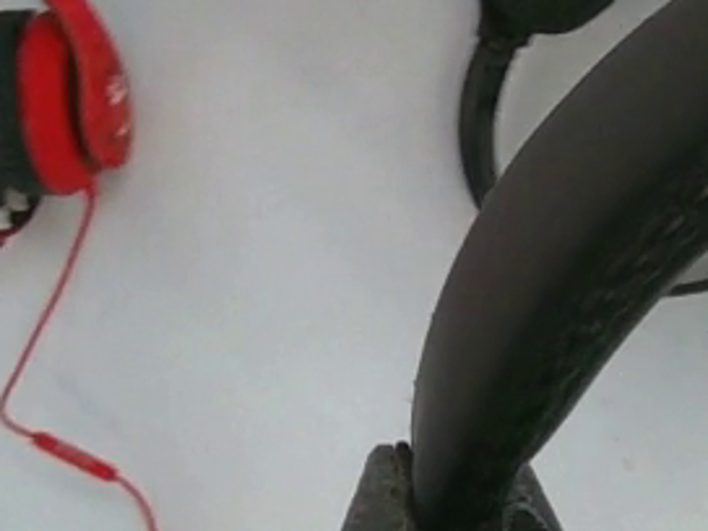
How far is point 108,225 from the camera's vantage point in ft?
1.954

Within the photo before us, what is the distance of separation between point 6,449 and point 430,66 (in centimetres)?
31.8

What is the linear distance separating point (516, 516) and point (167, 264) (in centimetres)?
47.5

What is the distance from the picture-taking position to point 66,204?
61.4cm

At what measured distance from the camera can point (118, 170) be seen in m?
0.595

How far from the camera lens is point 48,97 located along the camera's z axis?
0.529 m

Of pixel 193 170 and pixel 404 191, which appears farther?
pixel 193 170

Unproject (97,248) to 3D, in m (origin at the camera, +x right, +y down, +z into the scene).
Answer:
(-0.131, -0.008, 0.599)

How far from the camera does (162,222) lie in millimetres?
575

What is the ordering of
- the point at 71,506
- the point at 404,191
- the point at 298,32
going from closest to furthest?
the point at 404,191, the point at 298,32, the point at 71,506

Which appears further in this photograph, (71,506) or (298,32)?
(71,506)

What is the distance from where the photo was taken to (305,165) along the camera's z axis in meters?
0.529

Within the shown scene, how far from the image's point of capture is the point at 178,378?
0.562 m

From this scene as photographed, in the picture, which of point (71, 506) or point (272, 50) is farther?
point (71, 506)

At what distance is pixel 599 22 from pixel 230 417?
0.251 metres

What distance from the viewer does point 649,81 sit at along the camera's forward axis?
3.92 inches

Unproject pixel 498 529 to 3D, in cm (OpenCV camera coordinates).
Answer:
(1.4, 2.5, 10.5)

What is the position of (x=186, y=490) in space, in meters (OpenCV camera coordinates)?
(-0.081, 0.111, 0.555)

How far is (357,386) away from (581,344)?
16.22 inches

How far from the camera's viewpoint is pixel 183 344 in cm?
56.2

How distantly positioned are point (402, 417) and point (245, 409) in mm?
87

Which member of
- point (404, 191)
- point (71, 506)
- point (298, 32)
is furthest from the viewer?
point (71, 506)

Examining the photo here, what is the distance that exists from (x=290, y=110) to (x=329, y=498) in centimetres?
18.1
